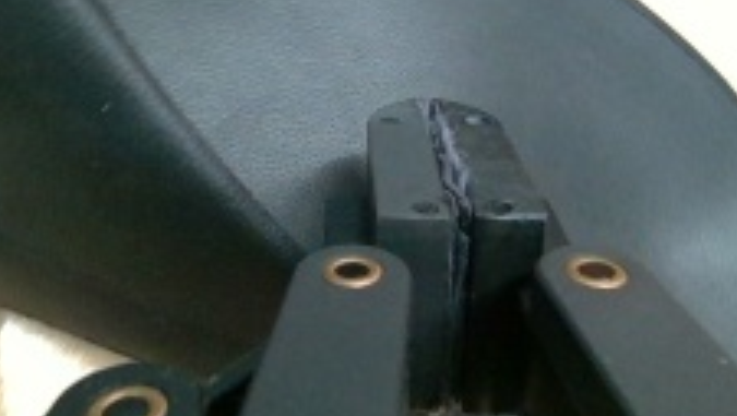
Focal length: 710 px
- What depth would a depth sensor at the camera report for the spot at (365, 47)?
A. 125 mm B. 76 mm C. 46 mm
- A. 125 mm
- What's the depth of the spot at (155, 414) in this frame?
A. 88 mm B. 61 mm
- B. 61 mm
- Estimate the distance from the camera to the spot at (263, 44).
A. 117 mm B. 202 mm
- A. 117 mm
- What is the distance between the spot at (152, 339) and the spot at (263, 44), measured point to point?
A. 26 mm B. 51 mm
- B. 51 mm
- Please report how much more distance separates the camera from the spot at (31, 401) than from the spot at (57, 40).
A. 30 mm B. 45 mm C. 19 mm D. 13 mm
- A. 30 mm
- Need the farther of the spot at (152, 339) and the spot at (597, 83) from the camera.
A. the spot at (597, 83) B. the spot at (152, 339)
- A. the spot at (597, 83)
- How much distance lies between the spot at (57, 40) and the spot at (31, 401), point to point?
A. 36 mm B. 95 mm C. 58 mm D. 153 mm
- C. 58 mm
